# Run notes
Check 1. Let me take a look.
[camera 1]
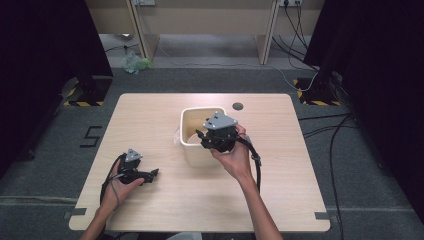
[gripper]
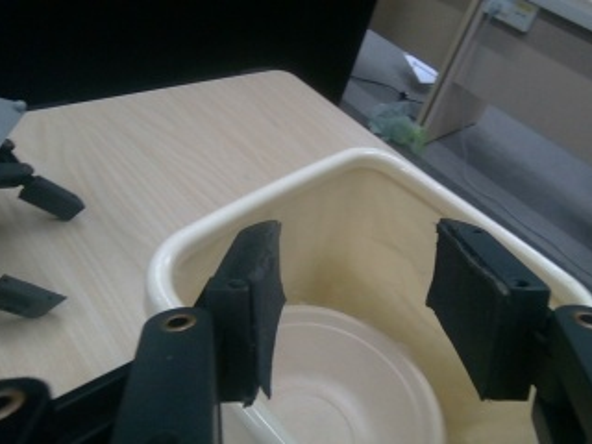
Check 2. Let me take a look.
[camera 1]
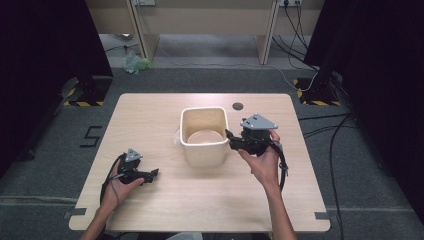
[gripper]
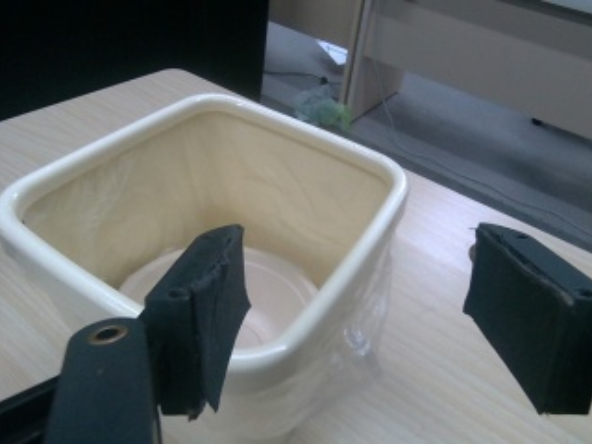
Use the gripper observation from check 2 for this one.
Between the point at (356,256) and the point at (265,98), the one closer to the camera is the point at (356,256).
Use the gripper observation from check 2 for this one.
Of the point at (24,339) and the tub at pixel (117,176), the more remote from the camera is the point at (24,339).
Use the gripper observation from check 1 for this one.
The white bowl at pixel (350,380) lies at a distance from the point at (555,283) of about 14.0 centimetres.
